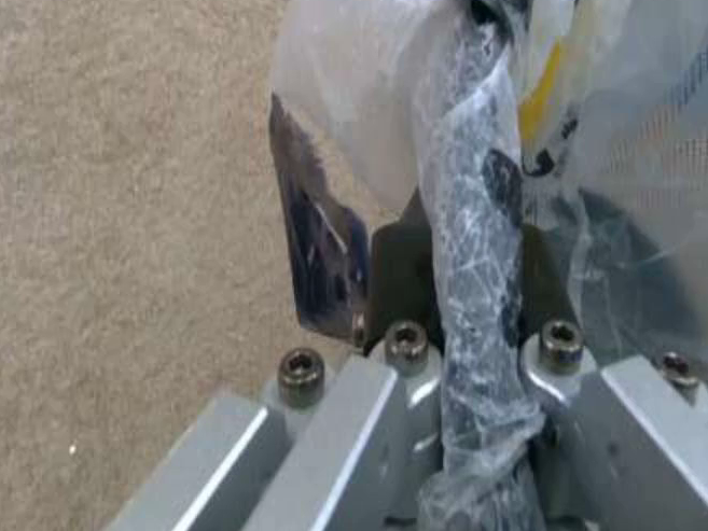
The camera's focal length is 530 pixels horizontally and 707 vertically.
Tell me the distance from the viewpoint to the surface at (435, 345). 10.7 cm
What's the depth to the bag at (473, 261)? 10.5 cm
In this image, is the surface at (392, 100) over 7.2 cm away from the camera? yes
What's the z-distance of the surface at (543, 278) from the camera? 11.2 cm
